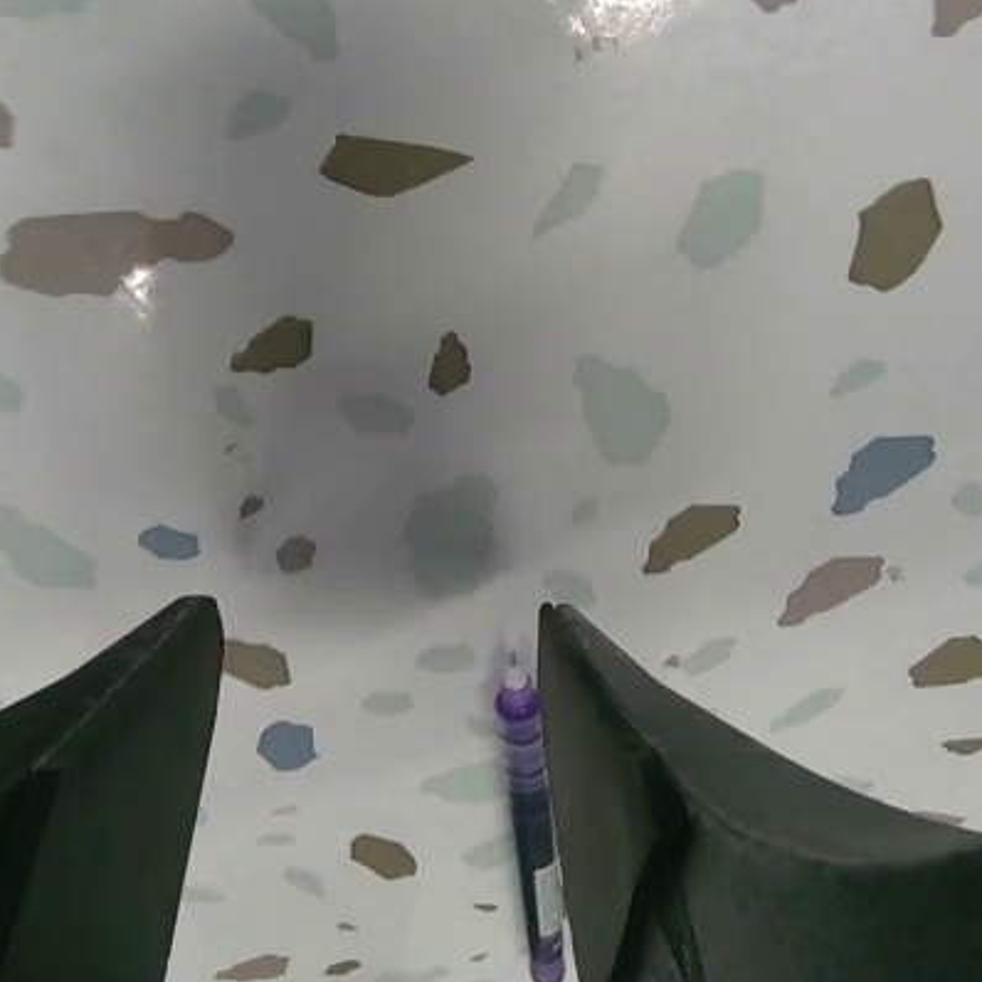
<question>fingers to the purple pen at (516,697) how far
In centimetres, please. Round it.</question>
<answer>5</answer>
